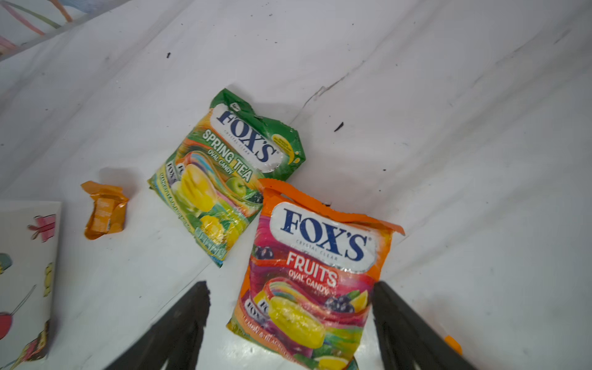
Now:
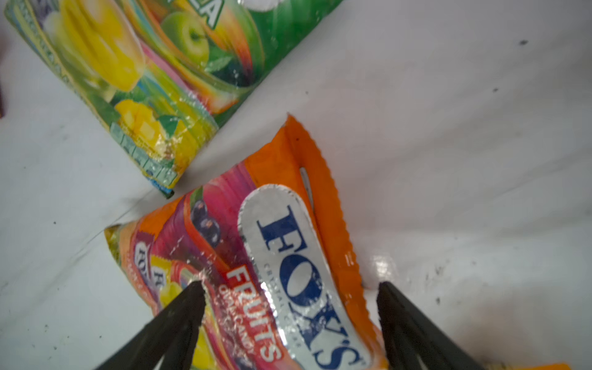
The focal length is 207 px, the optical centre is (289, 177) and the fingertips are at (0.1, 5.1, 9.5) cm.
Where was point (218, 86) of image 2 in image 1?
[249, 204]
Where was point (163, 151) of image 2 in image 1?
[221, 239]
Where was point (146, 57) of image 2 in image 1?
[218, 196]
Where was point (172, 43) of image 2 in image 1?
[230, 189]
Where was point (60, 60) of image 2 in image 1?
[176, 200]
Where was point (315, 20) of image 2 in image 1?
[291, 171]
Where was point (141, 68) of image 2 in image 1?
[214, 200]
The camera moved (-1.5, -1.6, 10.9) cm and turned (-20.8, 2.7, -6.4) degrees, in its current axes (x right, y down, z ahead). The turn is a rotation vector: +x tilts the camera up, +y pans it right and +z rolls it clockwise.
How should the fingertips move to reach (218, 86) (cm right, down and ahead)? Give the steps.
Match in image 1: (249, 204)
Lens distortion: small, but non-square pixels can throw off triangulation
Depth by eye ≈ 10.1 cm
Right of the camera ≈ -3.5 cm
Down from the camera ≈ -4.1 cm
From the fingertips = (right, down, depth) − fingertips = (-3.5, -4.1, 10.1) − (0.1, 5.1, 9.5) = (-3.6, -9.2, 0.6) cm
Between the fingers? no
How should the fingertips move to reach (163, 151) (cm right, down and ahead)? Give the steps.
Match in image 1: (221, 239)
Lens distortion: small
Corrected for the turn = (221, 239) rotated by (20.8, -2.7, 6.4) degrees = (210, 154)
Disparity in x = 210 − 163 = 47 px
Pixels from centre = 210 − 289 = -79 px
Depth = (focal length × move right − pixels from centre × move ahead) ÷ disparity = (207 × (-1.5) − (-79) × 10.9) ÷ 47 = (-310.5 − (-861.1)) ÷ 47 = 550.6 ÷ 47 = 11.7 cm
Right of the camera ≈ -7.1 cm
Down from the camera ≈ -1.3 cm
From the fingertips = (right, down, depth) − fingertips = (-7.1, -1.3, 11.7) − (0.1, 5.1, 9.5) = (-7.2, -6.4, 2.2) cm
Between the fingers? no
